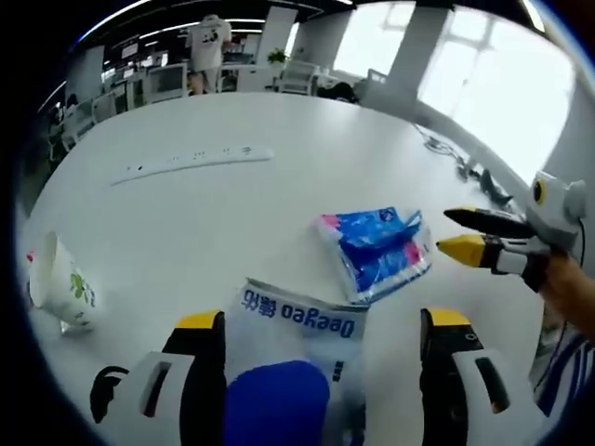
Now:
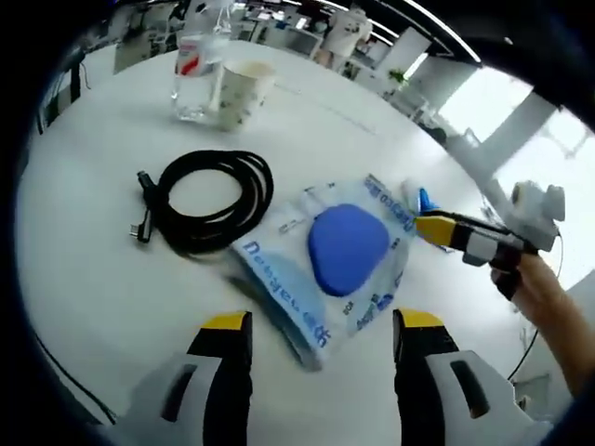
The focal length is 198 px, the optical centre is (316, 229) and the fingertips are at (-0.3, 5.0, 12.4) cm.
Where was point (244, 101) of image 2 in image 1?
[71, 308]
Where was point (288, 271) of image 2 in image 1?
out of view
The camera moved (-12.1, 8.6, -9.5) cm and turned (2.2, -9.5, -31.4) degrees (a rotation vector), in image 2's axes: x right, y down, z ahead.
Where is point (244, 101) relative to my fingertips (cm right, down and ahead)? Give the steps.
In image 1: (71, 308)
Lens distortion: too large to triangulate
Estimated depth ≈ 17.0 cm
Right of the camera ≈ -7.7 cm
Down from the camera ≈ -13.7 cm
Offset = (right, down, depth) − fingertips = (-7.7, -13.7, 17.0) − (-0.3, 5.0, 12.4) = (-7.4, -18.7, 4.6) cm
If I closed now, would that point be between the fingertips? no
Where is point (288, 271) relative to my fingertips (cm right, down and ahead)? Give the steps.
In image 1: out of view, so can't triangulate
Estimated depth ≈ 14.2 cm
Right of the camera = (x − centre x) × depth ÷ focal length = (288 − 316) × 14.2 ÷ 198 = -2.0 cm
Down from the camera = (y − centre y) × depth ÷ focal length = (271 − 229) × 14.2 ÷ 198 = 3.0 cm
Offset = (right, down, depth) − fingertips = (-2.0, 3.0, 14.2) − (-0.3, 5.0, 12.4) = (-1.7, -2.0, 1.8) cm
If I closed now, would that point be between the fingertips? no
